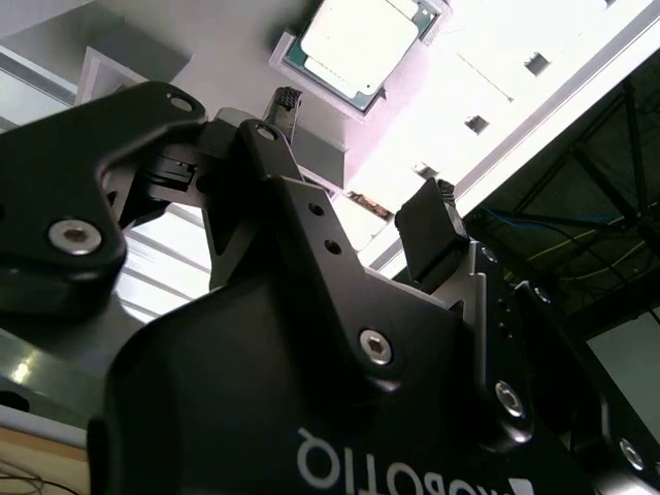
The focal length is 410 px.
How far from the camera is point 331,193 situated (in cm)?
21.4

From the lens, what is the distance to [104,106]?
0.292ft

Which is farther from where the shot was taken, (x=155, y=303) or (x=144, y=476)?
(x=155, y=303)

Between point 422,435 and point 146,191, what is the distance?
0.088m

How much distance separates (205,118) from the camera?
0.356 ft

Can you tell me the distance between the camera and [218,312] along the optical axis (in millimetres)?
69

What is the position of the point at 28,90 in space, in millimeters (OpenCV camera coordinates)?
(-167, -87, 226)

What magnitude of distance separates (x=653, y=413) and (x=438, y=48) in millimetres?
1241

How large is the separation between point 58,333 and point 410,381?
6.0 cm

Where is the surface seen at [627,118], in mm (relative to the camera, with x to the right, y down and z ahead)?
(707, -302, 952)

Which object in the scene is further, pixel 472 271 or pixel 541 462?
pixel 472 271

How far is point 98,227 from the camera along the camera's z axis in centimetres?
6.5

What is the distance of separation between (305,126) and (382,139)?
0.045 meters

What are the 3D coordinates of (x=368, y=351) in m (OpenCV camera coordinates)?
(0.007, 0.018, 0.069)

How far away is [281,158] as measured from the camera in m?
0.108

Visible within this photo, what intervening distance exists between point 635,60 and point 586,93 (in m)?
0.024

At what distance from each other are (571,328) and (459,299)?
0.038 meters

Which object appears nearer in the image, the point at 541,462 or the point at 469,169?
the point at 541,462

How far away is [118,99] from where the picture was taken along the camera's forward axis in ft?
0.305

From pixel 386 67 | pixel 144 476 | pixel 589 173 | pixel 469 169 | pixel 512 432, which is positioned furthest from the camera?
pixel 589 173

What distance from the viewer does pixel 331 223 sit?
92mm

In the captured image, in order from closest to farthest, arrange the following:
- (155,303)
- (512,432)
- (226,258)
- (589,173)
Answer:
1. (512,432)
2. (226,258)
3. (155,303)
4. (589,173)

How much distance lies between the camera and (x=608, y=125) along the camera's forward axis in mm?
1027
